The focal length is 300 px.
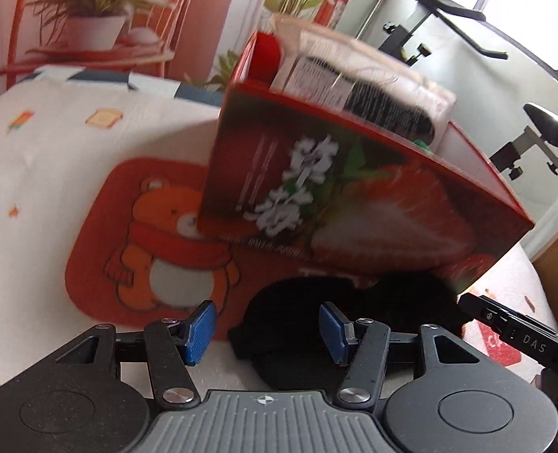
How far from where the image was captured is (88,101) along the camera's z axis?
31.4 cm

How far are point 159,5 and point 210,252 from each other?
25.50 inches

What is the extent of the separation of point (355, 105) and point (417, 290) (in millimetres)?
217

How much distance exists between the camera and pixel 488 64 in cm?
86.5

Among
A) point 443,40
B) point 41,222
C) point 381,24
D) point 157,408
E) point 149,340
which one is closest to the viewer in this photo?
point 157,408

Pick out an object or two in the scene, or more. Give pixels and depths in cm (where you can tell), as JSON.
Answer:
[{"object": "red strawberry-print box", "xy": [351, 206], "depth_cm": 21.1}, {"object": "orange bear mat", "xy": [132, 246], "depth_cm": 20.6}, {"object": "black soft cloth", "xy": [292, 306], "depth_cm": 21.0}, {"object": "clear plastic packet", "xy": [371, 86]}]

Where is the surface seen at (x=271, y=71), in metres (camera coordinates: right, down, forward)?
(-0.008, -0.197, 0.344)

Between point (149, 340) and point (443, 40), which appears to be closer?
point (149, 340)

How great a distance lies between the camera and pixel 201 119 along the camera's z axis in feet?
1.200

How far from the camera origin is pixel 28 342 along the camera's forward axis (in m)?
0.126

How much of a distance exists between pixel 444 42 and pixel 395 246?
1.285m

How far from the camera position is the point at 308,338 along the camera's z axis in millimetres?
194

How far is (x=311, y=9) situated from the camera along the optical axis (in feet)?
2.363

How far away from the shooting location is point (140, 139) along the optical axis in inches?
11.64

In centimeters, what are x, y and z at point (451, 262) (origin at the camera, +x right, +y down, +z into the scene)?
(17.0, 3.4, 25.8)

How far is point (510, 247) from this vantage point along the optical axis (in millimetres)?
243

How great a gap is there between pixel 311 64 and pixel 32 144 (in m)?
0.319

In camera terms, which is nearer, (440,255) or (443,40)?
(440,255)
